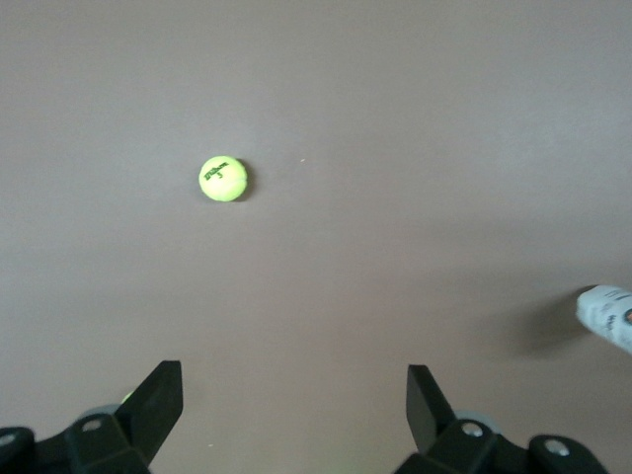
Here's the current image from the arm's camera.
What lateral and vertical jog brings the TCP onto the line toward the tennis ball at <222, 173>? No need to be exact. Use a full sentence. Getting the TCP in line with the tennis ball at <222, 173> takes 5 inches to the left and 5 inches up.
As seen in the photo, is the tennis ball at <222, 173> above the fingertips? Yes.
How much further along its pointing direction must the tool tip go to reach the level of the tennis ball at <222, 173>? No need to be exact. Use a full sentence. The forward distance from the fingertips along the gripper's axis to the tennis ball at <222, 173> is 16 inches.
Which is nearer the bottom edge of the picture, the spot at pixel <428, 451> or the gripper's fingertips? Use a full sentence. The spot at pixel <428, 451> is closer to the bottom edge than the gripper's fingertips.
